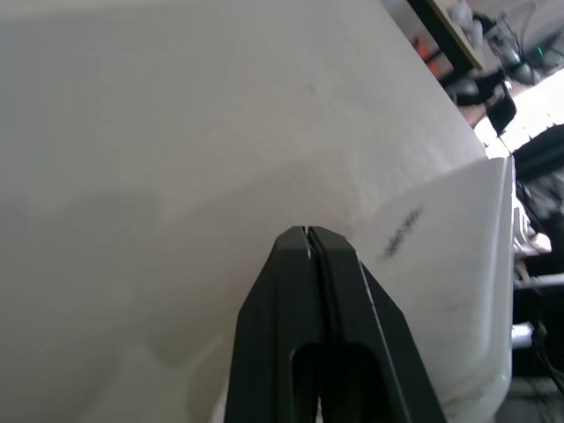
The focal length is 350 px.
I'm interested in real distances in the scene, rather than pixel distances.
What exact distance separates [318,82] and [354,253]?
0.216 m

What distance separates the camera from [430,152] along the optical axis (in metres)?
0.357

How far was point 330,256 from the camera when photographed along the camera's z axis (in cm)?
7.3

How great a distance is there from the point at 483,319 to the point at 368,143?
20.8cm

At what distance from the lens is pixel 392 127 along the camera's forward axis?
0.317 m

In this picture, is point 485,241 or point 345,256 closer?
point 345,256

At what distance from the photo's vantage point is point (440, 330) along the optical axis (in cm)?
8.3

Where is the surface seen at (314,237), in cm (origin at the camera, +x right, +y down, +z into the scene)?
(0.8, 0.6, 8.5)

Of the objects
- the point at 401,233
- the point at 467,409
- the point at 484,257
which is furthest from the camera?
the point at 401,233

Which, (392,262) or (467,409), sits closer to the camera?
(467,409)

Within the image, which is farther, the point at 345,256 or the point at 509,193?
the point at 509,193

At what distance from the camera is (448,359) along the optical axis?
0.077 metres

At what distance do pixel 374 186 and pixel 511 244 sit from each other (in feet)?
0.486

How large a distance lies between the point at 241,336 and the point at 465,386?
50mm

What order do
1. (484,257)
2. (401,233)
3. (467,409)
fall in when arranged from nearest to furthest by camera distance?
(467,409) < (484,257) < (401,233)

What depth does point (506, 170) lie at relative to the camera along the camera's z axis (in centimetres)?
15.3

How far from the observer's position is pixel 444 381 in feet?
0.243

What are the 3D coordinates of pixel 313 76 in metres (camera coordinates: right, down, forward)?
(0.024, -0.102, 0.261)

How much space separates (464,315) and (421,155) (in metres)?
0.279

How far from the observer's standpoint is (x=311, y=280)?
6.8 centimetres

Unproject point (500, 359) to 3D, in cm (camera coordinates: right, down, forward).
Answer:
(4.8, 3.2, 7.5)

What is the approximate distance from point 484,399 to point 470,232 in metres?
0.057

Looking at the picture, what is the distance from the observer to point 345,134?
255 mm
